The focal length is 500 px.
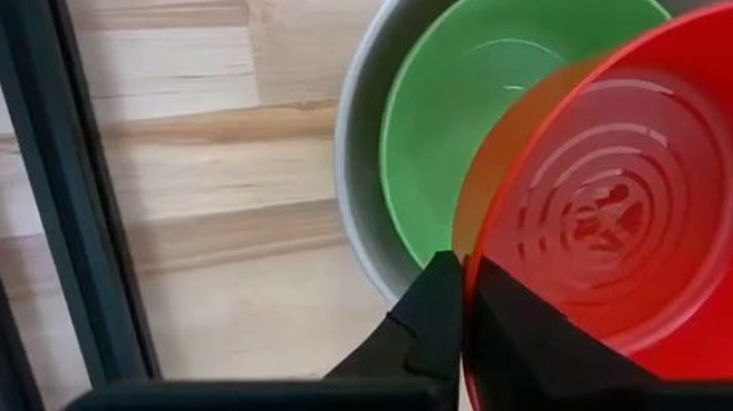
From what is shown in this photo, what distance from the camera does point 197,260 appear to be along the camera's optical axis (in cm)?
24.4

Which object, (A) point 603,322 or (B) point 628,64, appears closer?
(B) point 628,64

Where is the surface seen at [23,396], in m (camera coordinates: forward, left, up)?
(0.247, 0.156, -0.087)

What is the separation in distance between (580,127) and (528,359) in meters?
0.087

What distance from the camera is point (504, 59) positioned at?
0.213 meters

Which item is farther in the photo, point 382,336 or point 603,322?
point 603,322

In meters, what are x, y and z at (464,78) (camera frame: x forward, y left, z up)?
(0.214, -0.043, 0.056)

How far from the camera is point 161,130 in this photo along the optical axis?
22.8 cm

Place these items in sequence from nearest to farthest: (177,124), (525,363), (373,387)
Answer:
(373,387)
(525,363)
(177,124)

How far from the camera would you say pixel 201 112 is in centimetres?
22.7

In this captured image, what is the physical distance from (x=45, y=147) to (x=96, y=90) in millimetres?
31

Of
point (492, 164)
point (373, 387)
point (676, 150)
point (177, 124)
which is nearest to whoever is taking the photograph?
point (373, 387)

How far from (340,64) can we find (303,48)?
17 mm

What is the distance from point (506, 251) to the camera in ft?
0.448

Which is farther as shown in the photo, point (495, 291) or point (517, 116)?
point (517, 116)

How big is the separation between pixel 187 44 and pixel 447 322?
191 mm

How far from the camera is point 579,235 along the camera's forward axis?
0.143 meters

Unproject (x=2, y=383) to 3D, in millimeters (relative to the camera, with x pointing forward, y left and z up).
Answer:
(240, 160, -79)

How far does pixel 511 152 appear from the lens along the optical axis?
10.0 centimetres

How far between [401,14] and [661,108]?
0.089m

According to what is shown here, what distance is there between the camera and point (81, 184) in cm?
21.5

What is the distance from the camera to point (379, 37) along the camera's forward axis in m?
0.168

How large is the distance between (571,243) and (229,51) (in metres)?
0.162
